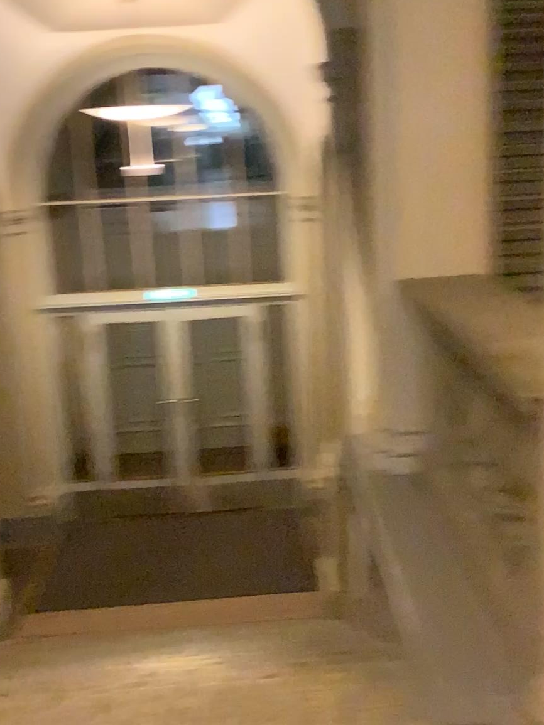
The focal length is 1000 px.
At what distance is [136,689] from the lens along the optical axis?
2.81 meters

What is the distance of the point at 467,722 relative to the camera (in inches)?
98.1

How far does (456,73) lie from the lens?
420 cm

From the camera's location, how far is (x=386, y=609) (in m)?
3.46

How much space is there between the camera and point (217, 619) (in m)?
4.57

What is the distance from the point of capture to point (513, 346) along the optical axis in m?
2.36

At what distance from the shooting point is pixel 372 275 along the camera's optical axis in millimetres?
4433

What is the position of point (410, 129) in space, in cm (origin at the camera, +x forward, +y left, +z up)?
(426, -59, 100)

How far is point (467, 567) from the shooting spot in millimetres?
3092

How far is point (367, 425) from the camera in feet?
15.2

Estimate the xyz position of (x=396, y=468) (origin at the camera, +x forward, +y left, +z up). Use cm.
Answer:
(431, -54, -46)
